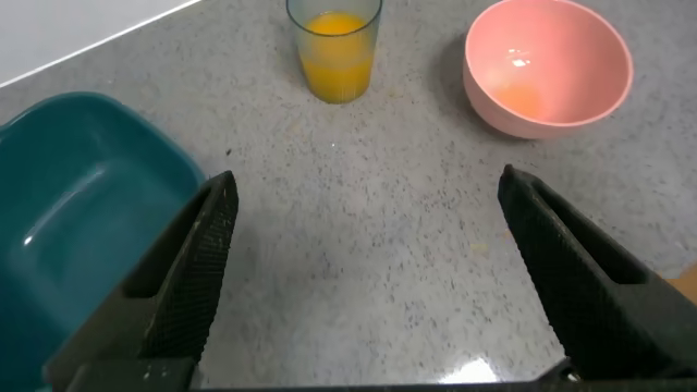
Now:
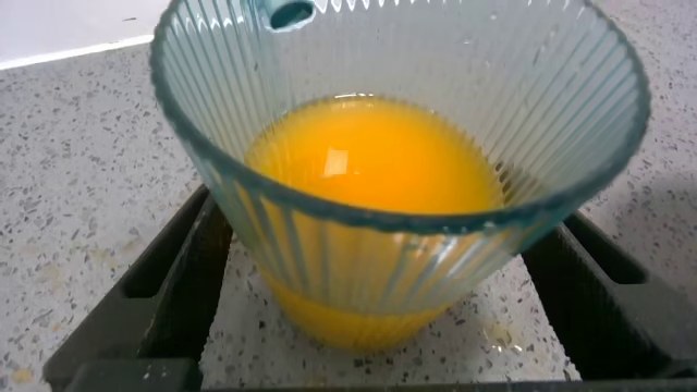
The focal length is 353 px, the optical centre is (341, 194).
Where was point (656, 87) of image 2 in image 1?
out of view
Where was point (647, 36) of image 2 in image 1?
out of view
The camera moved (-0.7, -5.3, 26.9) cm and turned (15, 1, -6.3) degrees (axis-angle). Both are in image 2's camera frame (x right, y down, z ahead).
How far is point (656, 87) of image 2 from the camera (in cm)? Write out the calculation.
Same point in image 1: out of view, so can't triangulate
Estimated depth ≈ 22.3 cm
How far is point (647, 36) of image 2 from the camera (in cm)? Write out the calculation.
Same point in image 1: out of view, so can't triangulate
Estimated depth ≈ 25.7 cm
